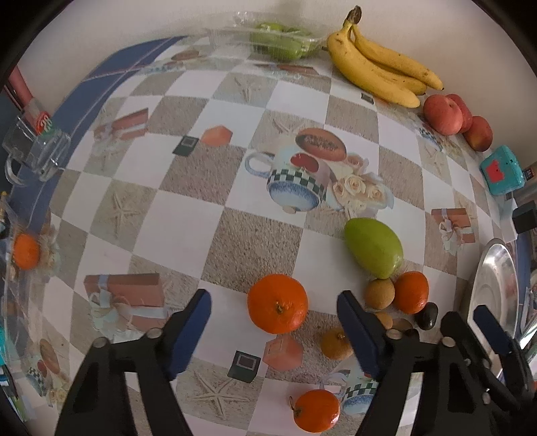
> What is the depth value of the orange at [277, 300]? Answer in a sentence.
The depth of the orange at [277, 300] is 11.7 cm.
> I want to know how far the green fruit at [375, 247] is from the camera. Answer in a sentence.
The green fruit at [375, 247] appears at a camera distance of 13.2 cm.
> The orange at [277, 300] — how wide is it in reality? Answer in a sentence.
A grasp on the orange at [277, 300] requires a jaw opening of about 3.8 cm.
